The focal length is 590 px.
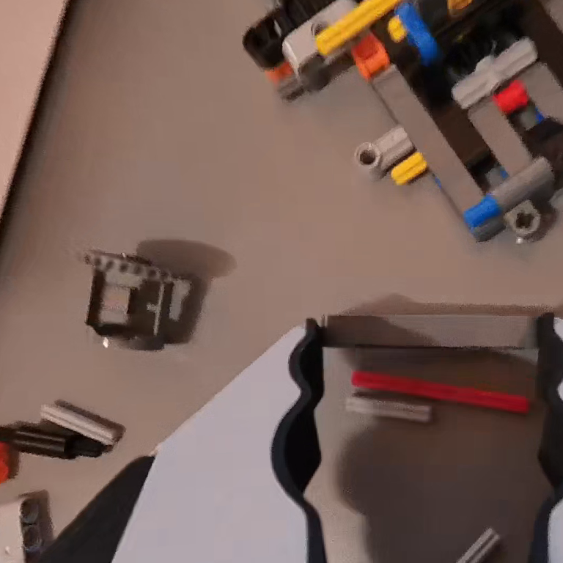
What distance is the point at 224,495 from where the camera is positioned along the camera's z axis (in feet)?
0.277

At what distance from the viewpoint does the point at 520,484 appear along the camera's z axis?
0.137m

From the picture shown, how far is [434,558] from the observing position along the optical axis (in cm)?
13.9

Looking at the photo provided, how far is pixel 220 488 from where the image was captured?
86mm

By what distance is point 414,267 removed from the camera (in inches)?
6.39

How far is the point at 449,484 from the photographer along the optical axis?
0.143 m

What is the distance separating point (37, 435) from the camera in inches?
7.05
